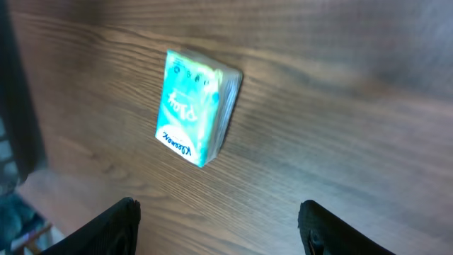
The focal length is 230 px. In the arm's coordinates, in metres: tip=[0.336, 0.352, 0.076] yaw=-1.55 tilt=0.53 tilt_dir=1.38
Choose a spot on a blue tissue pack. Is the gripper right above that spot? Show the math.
Blue tissue pack: pixel (202, 82)
Spot straight below the gripper: (283, 143)
Offset right in the image ≈ -0.048 m
Offset up in the image ≈ 0.043 m
Image right, in the arm's axes = (cos(yaw), sin(yaw)) = (cos(-1.55), sin(-1.55)) = (0.021, -1.000)
Image up, in the arm's axes = (-sin(yaw), cos(yaw)) = (1.000, 0.021)
Move = offset right * image right + offset up * image up = -0.048 * (0.021, -1.000) + 0.043 * (1.000, 0.021) = (0.042, 0.049) m
Target = tip + move = (0.336, 0.352) + (0.042, 0.049) = (0.378, 0.401) m
Distance to move = sqrt(0.042^2 + 0.049^2) = 0.065 m
Lined up (within 0.02 m)? 0.065 >= 0.02, so no
